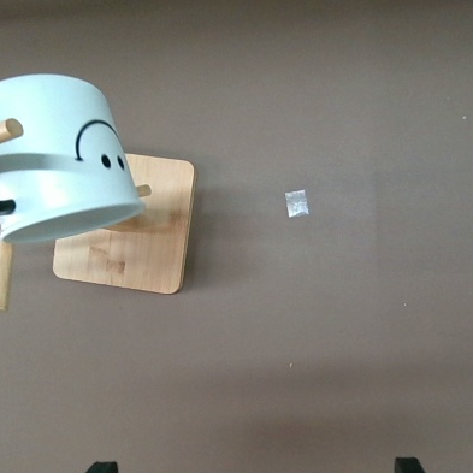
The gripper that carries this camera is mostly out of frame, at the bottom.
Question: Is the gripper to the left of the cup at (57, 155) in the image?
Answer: nope

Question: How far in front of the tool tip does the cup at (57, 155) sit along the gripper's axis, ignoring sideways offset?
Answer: 12.9 centimeters

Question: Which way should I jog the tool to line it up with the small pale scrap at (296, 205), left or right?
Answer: right

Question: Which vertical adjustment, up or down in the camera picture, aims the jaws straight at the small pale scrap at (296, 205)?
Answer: up

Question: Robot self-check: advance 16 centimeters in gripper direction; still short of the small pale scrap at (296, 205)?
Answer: yep

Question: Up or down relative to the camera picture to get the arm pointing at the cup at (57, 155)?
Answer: up

